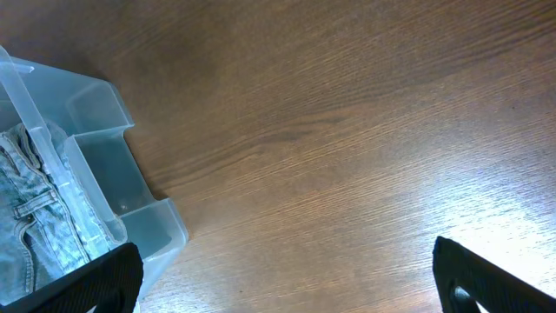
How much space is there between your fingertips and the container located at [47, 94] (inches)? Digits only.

13.3

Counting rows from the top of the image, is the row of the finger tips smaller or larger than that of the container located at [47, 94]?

larger

